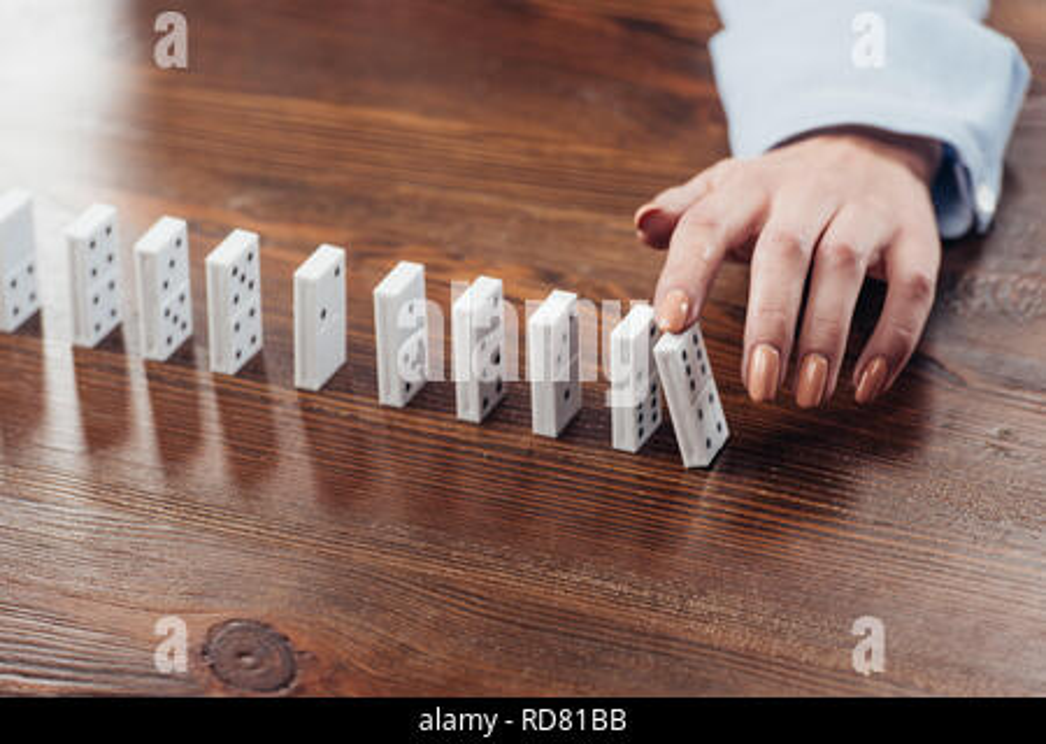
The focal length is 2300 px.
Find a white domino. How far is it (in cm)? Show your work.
Position in the image: (554, 363)
Endpoints: (552, 435), (556, 291)
Apparent size = sqrt((556 - 552)^2 + (435 - 291)^2) = 144 px
Real size ≈ 4.6 cm
Depth = focal length * real size / apparent size = 2300 * 4.6 / 144 = 73.5 cm
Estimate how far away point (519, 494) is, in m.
0.713
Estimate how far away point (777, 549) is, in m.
0.690
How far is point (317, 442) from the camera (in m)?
0.734
